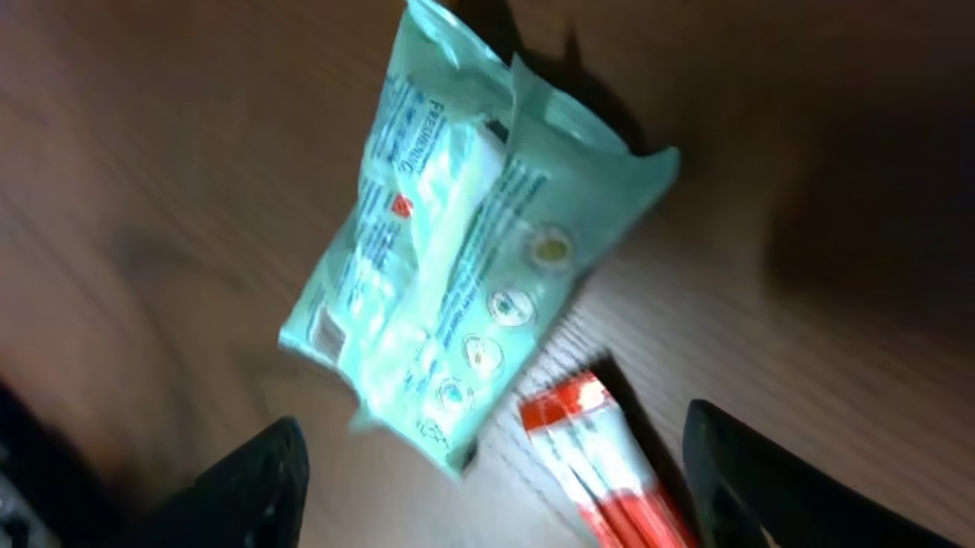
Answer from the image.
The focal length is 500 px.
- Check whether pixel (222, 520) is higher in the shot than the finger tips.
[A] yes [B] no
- B
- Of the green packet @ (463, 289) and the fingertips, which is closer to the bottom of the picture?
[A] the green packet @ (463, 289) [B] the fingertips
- B
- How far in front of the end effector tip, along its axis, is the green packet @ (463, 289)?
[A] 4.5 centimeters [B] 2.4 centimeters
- A
